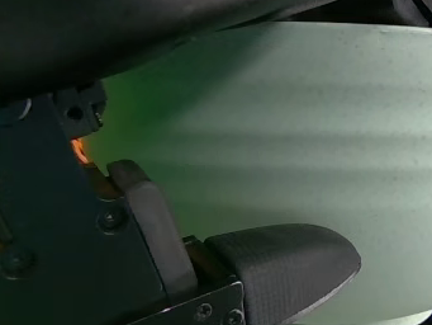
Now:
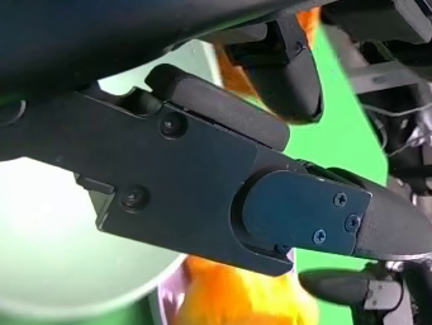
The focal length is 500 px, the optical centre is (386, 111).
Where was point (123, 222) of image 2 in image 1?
on the gripper
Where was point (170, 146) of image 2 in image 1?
on the gripper
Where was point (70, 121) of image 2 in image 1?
on the gripper
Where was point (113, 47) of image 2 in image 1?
on the gripper
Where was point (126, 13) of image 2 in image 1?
on the gripper
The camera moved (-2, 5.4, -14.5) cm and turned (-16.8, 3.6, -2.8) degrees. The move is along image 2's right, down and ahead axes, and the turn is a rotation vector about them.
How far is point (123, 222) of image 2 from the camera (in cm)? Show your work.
Same point in image 1: it moves with the camera, so can't triangulate
Depth by eye ≈ 8.5 cm
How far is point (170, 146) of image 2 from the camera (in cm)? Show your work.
Same point in image 1: it moves with the camera, so can't triangulate
Depth by eye ≈ 9.0 cm
